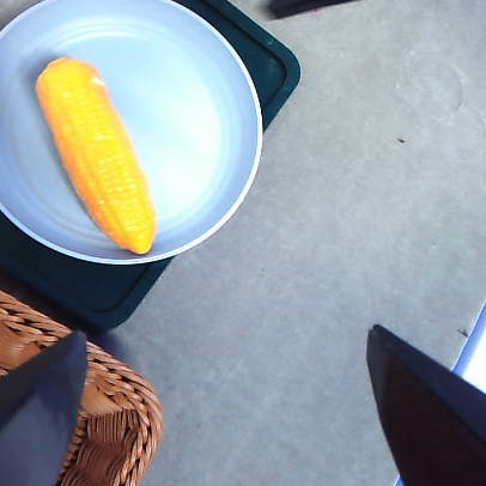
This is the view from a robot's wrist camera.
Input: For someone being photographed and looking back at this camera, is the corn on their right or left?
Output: Right.
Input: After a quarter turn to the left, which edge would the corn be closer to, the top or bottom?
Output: Bottom.
